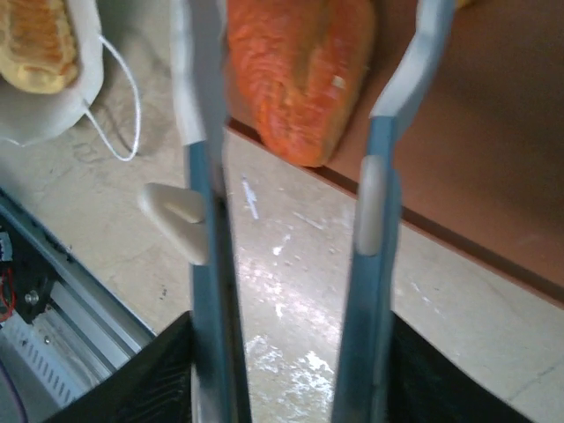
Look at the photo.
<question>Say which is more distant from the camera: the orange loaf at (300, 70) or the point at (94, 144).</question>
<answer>point at (94, 144)</answer>
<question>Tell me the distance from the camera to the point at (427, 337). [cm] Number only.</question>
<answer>21</answer>
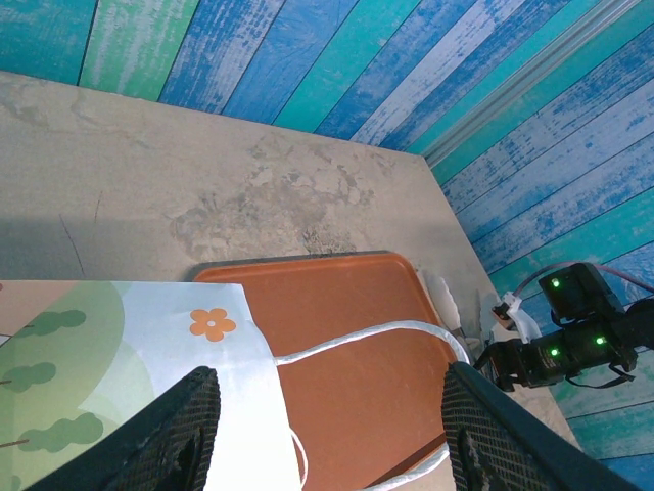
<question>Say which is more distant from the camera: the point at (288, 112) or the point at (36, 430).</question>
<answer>point at (288, 112)</answer>
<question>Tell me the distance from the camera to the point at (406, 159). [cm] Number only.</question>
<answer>87</answer>
